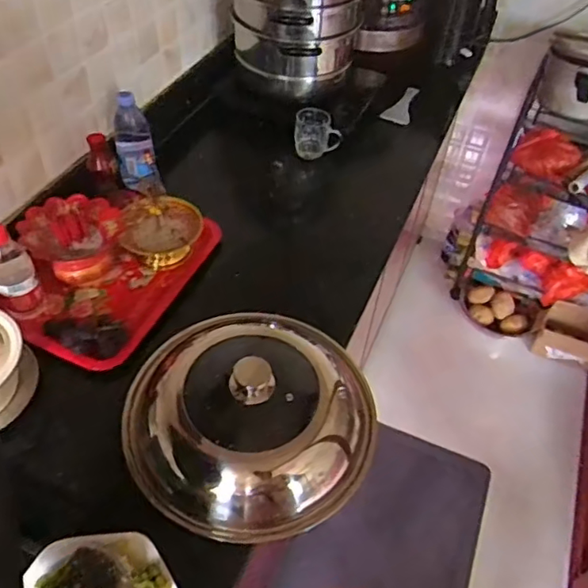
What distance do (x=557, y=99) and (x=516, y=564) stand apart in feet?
4.75

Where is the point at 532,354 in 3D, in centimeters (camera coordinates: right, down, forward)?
(87.6, 22.2, 206.6)

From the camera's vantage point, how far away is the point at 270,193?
1.50 m

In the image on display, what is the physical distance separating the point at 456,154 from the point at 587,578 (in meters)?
1.49

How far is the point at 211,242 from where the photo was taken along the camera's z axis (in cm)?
105.5

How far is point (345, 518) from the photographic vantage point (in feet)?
5.52

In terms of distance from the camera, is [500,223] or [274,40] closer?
[274,40]

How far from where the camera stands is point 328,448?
2.781 feet

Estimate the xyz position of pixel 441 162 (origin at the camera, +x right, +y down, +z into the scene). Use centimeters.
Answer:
(60.3, -53.6, 230.1)

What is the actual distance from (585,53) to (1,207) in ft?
4.66

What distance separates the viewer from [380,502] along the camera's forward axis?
5.549 feet

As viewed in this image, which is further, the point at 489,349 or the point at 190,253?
the point at 489,349

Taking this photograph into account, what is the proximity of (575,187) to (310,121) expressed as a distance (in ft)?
3.21

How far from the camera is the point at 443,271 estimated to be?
7.395 feet

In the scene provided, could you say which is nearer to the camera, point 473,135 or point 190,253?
point 190,253

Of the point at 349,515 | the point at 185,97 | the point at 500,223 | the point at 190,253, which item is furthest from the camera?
the point at 500,223

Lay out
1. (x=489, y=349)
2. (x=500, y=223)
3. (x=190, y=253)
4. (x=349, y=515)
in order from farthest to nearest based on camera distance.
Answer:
(x=489, y=349)
(x=500, y=223)
(x=349, y=515)
(x=190, y=253)

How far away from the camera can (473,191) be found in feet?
7.28

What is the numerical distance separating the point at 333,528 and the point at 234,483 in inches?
39.62

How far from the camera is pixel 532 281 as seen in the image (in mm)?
2063

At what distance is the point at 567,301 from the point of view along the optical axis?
202.5 centimetres

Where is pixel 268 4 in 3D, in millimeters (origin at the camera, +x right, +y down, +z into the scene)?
(-54, -611, 1188)

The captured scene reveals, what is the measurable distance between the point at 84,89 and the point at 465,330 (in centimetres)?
161.2
